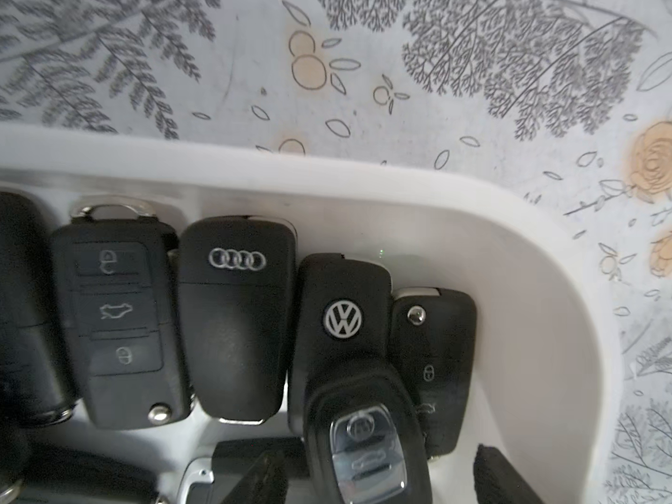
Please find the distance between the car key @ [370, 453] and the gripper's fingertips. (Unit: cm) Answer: 1 centimeter.
